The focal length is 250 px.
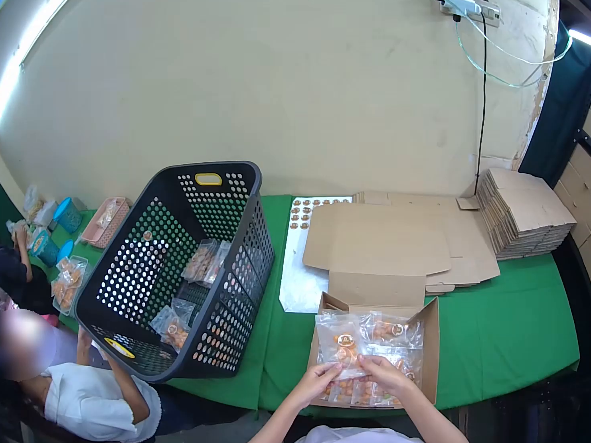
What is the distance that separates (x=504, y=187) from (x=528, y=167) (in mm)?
242

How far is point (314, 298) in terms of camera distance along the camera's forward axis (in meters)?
0.722

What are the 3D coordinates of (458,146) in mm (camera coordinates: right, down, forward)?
(583, -273, 707)

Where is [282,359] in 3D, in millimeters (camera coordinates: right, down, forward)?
(-41, 390, 614)

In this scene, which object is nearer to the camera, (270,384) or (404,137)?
(270,384)

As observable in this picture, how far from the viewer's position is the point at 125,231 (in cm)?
62.7

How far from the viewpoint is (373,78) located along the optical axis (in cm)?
60.8

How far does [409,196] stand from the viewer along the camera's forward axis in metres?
0.905

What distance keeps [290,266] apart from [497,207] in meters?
0.807

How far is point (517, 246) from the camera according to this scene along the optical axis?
0.616m

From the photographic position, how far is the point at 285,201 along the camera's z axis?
1.012 meters

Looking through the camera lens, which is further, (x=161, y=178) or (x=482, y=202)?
(x=482, y=202)

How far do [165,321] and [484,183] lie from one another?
1.309 m

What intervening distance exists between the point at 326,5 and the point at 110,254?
3.094 feet

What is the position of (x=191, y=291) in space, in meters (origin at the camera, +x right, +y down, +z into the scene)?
(-0.392, 0.262, 0.835)

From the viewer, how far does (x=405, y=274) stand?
2.257 feet

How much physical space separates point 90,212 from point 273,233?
5.219 ft

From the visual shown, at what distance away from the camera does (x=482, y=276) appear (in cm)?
62.1

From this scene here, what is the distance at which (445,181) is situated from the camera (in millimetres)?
831

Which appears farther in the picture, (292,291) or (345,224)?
(345,224)

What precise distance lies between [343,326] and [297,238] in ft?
1.433
